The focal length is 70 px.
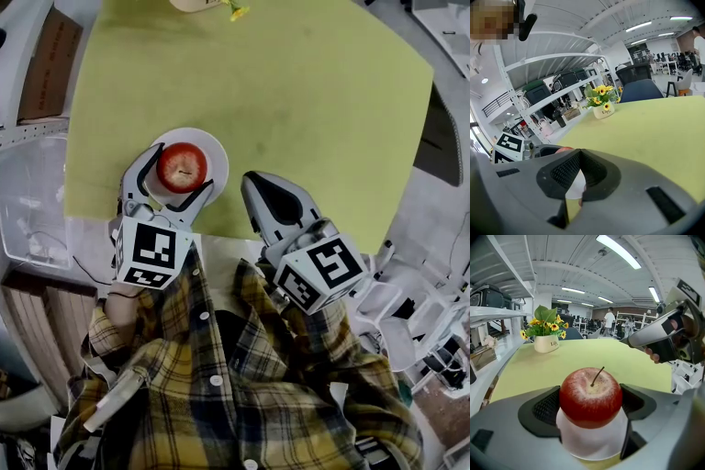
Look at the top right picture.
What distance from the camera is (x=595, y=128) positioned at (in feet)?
1.15

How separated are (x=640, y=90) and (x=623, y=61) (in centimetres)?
506.6

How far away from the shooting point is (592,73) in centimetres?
126.0

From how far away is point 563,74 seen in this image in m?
0.74

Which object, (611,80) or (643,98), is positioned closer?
(643,98)

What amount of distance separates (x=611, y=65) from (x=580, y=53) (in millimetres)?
4682

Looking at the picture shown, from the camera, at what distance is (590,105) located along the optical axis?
0.42m

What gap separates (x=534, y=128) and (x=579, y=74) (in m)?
0.98

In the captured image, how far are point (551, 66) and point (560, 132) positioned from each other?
92.8 centimetres

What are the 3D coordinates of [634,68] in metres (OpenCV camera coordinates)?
(0.632, -0.636, 0.709)

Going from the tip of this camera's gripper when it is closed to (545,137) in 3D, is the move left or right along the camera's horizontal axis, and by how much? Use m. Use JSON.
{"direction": "left", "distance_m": 0.351}

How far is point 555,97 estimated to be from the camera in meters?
0.60

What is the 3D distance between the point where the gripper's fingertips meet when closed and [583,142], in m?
0.21

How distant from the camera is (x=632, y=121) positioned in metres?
0.28

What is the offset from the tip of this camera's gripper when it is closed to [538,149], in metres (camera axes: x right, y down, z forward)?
(-0.121, 0.045, 0.055)

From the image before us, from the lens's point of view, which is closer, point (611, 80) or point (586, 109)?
point (586, 109)

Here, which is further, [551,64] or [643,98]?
[551,64]

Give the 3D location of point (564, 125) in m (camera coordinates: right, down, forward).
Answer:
(-0.270, 0.090, 0.781)

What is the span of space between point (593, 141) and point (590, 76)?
130.4 cm

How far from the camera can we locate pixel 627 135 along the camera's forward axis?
0.24m

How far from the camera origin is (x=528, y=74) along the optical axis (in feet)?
1.89

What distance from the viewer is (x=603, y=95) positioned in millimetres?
344

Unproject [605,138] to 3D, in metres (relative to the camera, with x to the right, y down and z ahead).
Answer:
(0.075, 0.085, 0.269)

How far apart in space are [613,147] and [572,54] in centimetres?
110.7

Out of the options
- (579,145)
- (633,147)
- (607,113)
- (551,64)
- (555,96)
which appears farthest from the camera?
(551,64)

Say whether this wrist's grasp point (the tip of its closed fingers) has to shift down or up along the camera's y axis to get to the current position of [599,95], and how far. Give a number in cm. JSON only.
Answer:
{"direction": "up", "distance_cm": 15.8}

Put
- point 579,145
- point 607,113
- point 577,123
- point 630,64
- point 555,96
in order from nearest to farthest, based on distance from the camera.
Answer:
point 579,145, point 607,113, point 577,123, point 555,96, point 630,64
